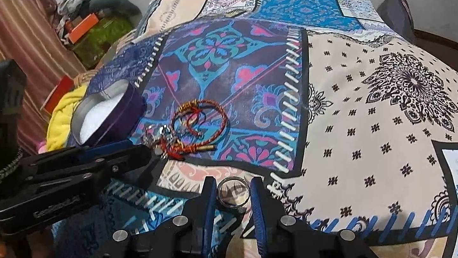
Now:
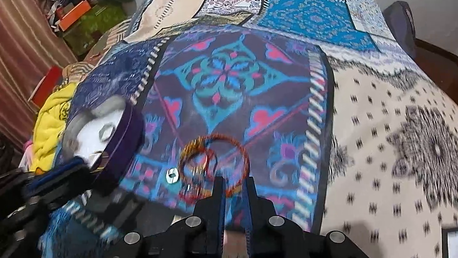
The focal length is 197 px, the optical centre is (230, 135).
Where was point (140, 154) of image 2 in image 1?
[144, 117]
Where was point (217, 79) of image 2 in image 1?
[208, 51]
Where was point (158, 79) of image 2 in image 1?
[161, 60]
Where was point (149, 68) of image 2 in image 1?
[154, 54]
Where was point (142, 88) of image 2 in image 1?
[147, 70]
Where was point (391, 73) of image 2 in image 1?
[371, 40]
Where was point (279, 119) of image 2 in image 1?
[260, 74]
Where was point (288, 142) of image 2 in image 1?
[269, 92]
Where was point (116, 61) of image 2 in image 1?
[125, 54]
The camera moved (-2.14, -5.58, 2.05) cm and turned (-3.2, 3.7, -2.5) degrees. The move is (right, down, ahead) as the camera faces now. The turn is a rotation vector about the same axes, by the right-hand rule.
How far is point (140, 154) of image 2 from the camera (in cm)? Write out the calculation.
In image 1: (144, 117)
Lens distortion: too large to triangulate
Depth ~ 18.1 cm
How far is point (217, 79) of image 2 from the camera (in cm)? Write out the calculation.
In image 1: (208, 51)
Lens distortion: too large to triangulate
Depth ~ 18.7 cm
